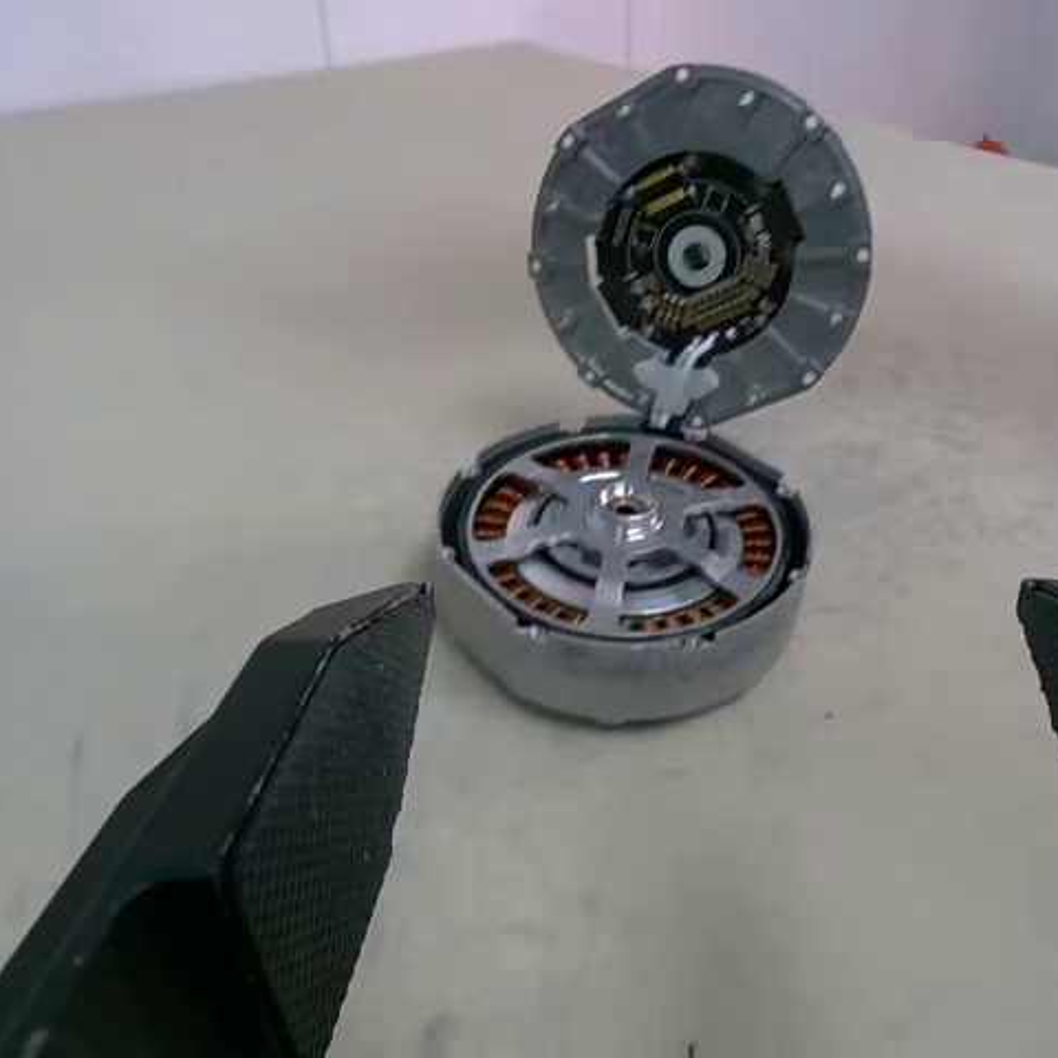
I'm wondering whether the lid at 702,254 is less wide than 5 centimeters. no
